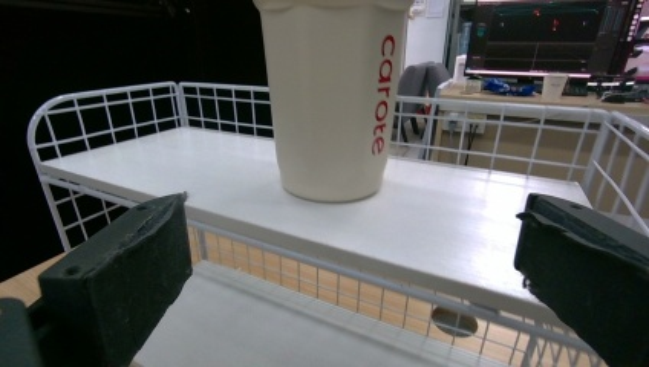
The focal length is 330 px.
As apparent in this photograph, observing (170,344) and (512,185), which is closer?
(512,185)

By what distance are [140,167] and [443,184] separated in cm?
23.2

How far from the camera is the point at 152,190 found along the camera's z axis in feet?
0.72

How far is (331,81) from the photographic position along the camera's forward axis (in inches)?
6.77

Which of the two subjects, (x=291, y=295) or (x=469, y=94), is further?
(x=469, y=94)

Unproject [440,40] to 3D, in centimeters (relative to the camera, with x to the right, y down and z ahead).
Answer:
(133.7, -164.7, 377.8)

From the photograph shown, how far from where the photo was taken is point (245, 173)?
0.819 feet

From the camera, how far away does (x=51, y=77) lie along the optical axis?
1018mm

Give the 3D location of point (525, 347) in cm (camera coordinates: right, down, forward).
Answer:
(20.1, 16.2, 32.7)

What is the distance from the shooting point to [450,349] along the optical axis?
0.32 meters

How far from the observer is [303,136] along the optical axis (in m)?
0.19

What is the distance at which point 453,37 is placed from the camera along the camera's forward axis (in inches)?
145.99

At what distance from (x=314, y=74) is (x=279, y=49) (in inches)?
0.96

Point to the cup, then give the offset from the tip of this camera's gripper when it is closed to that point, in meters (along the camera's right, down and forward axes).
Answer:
(332, 98), offset (-0.004, -0.054, 0.063)

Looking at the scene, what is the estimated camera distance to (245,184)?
9.09 inches

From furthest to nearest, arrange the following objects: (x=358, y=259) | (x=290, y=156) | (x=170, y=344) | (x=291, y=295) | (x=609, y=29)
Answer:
(x=609, y=29)
(x=291, y=295)
(x=170, y=344)
(x=290, y=156)
(x=358, y=259)

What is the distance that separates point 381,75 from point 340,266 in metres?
0.10

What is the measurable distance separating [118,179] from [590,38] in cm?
199.1
